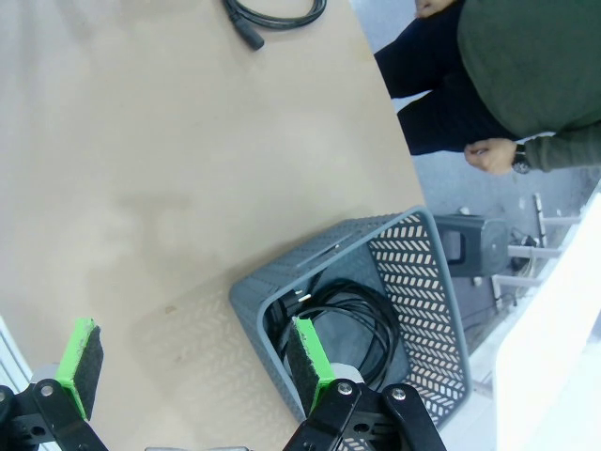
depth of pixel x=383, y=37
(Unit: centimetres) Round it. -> 134 cm
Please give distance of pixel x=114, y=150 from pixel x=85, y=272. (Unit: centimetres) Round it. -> 16 cm
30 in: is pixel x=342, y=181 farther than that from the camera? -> no
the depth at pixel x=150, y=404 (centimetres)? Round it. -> 37 cm
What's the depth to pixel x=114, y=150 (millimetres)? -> 383 mm
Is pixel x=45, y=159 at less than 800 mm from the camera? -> yes
